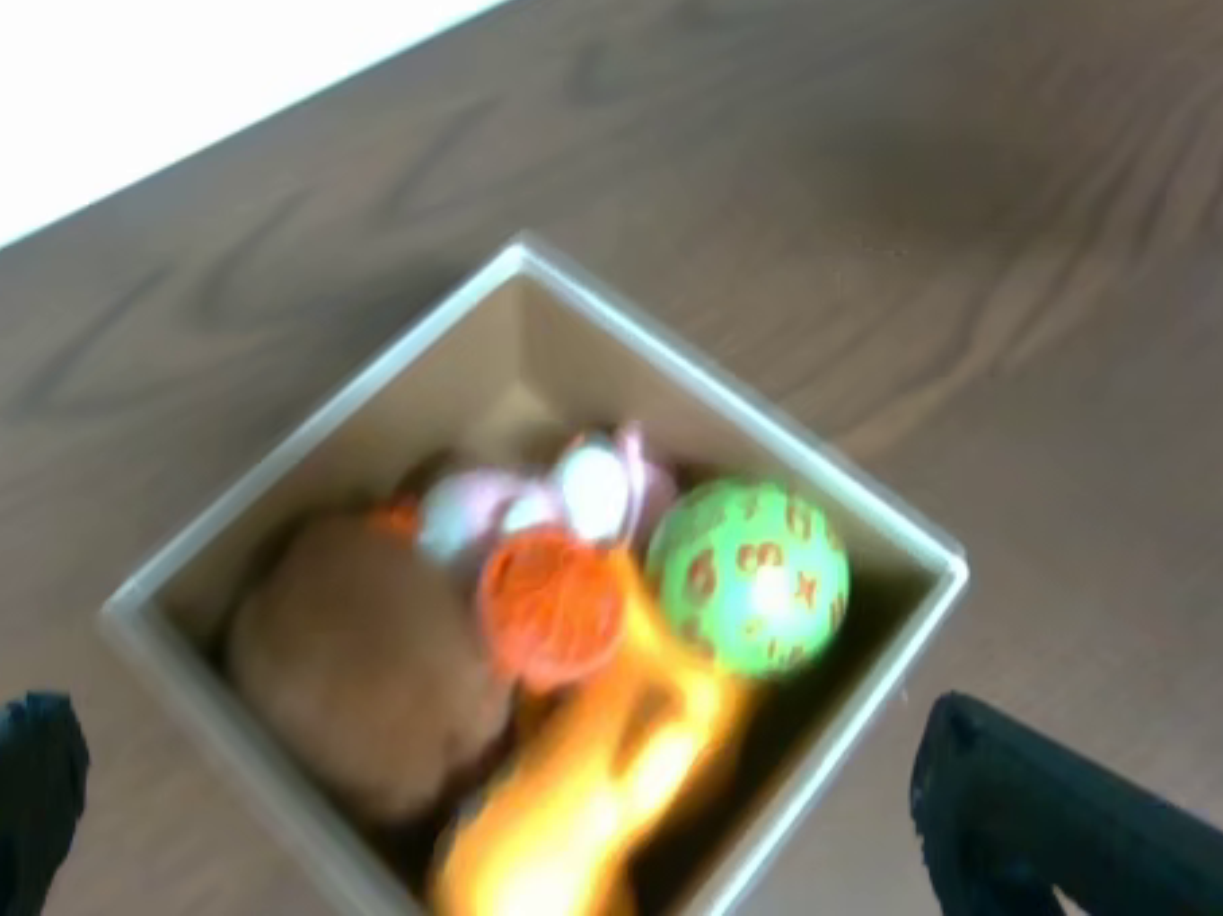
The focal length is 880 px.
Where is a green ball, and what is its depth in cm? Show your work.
Location: (752, 575)
Endpoints: (675, 506), (833, 637)
Size in pixels = sqrt((833 - 675)^2 + (637 - 506)^2) = 205 px
Actual size ≈ 6.3 cm
Depth = focal length * actual size / size in pixels = 880 * 6.3 / 205 = 27.0 cm
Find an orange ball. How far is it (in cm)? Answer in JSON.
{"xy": [548, 610], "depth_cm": 29.0}
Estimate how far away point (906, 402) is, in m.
0.398
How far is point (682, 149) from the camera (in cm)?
47.3
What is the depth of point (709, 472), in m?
0.323
